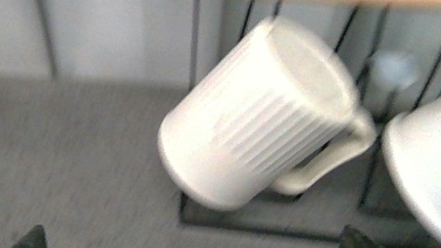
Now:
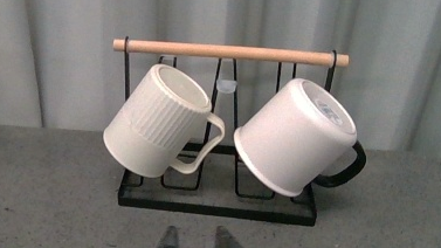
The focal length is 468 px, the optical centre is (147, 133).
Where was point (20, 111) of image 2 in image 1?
[19, 54]
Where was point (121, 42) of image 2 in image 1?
out of view
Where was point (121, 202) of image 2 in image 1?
[183, 222]
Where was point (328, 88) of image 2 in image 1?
out of view
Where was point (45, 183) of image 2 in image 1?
[66, 182]
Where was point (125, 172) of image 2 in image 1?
hidden
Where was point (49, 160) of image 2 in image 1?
[69, 139]
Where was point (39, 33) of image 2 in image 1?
out of view
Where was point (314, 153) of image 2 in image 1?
out of view
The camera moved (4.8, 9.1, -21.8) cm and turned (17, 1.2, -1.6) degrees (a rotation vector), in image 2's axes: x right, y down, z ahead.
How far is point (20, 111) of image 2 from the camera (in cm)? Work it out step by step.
Same point in image 1: (19, 54)
Lens distortion: small
Corrected for the turn = (19, 54) rotated by (-17, -1.2, 1.6) degrees = (10, 190)
Shift in y = 190 − 111 = 79 px
Pixels from centre = 190 − 133 = 57 px
Depth = (focal length × move down − pixels from centre × move ahead) / shift = (468 × 9.1 − 57 × (-21.8)) / 79 = (4258.8 − (-1242.6)) / 79 = 5501.4 / 79 = 69.6 cm
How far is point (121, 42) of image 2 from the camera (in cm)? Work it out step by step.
Same point in image 1: out of view, so can't triangulate
Depth ≈ 51.1 cm
